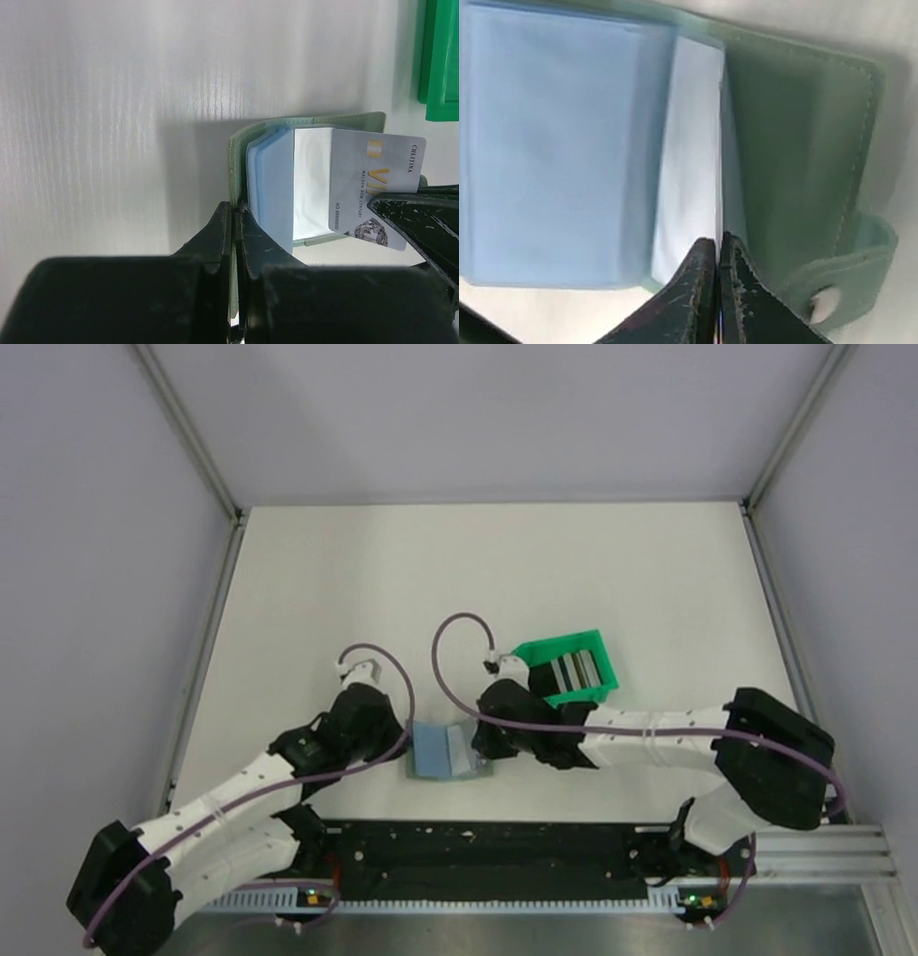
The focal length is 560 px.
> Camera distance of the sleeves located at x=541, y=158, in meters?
0.18 m.
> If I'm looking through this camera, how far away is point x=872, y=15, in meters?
0.16 m.
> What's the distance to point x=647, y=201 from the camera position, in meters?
0.19 m.
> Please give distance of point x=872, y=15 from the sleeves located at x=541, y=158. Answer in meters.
0.11 m.
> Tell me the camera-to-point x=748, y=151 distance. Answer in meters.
0.18 m.
